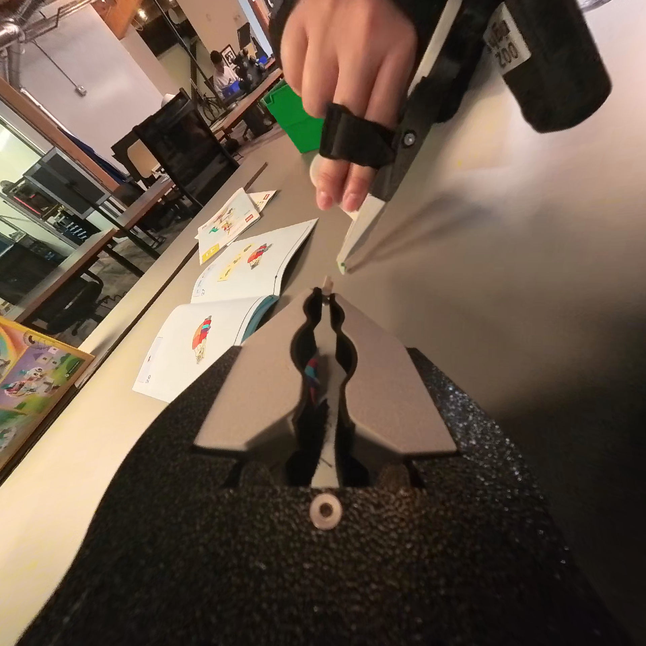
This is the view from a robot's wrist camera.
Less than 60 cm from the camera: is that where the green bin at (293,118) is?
Yes.

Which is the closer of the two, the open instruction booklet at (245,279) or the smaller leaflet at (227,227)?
open instruction booklet

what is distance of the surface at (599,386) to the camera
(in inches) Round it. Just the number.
5

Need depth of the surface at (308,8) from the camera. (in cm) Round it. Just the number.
14

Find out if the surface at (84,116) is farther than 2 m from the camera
Yes.

